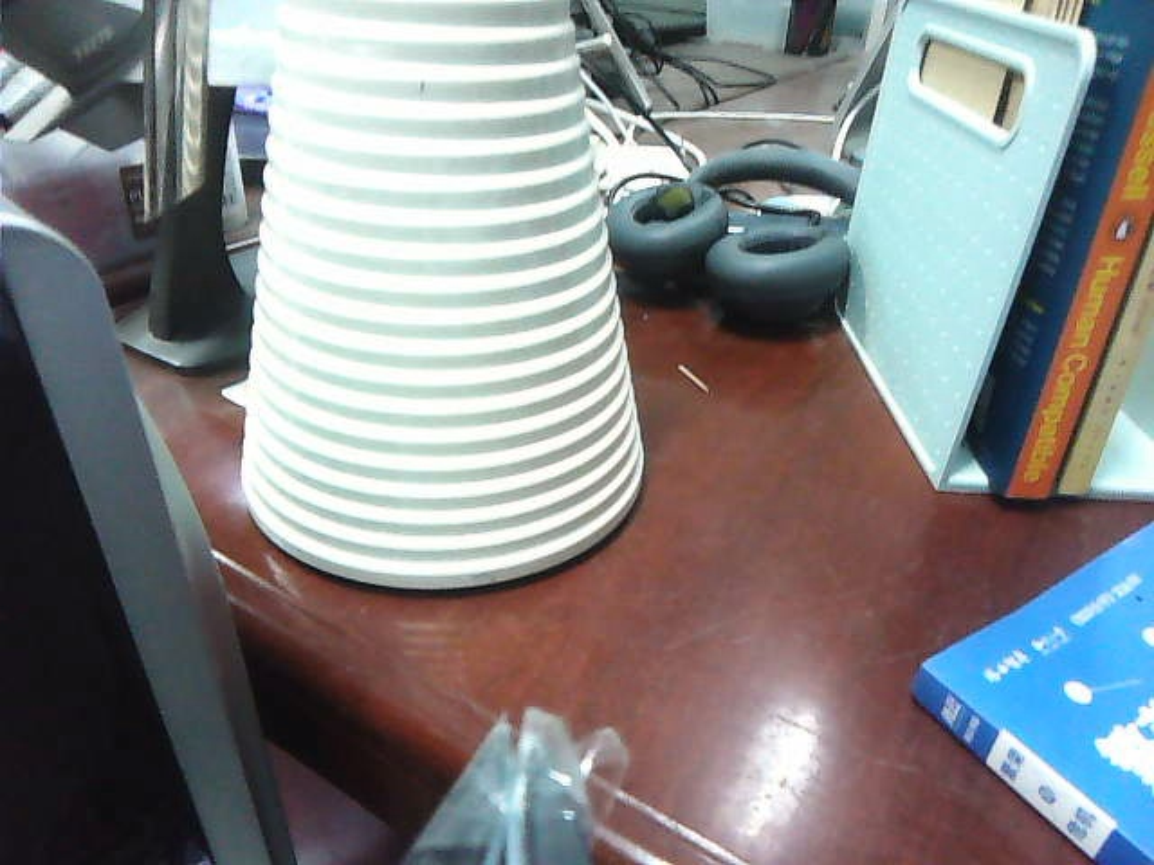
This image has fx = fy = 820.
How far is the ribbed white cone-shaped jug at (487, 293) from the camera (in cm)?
29.6
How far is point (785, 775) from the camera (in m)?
0.245
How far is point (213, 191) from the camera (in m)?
0.417
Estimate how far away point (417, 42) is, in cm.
23.9
